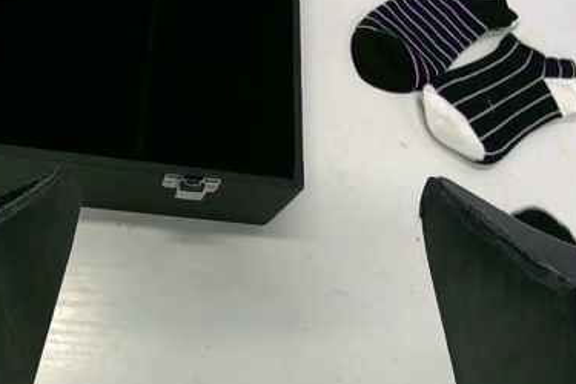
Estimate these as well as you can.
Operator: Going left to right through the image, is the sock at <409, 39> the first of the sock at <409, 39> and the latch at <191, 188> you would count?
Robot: no
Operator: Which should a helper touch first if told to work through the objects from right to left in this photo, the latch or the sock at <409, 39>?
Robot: the sock
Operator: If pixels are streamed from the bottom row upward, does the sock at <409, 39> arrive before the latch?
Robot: no
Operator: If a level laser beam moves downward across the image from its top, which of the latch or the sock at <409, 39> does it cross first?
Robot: the sock
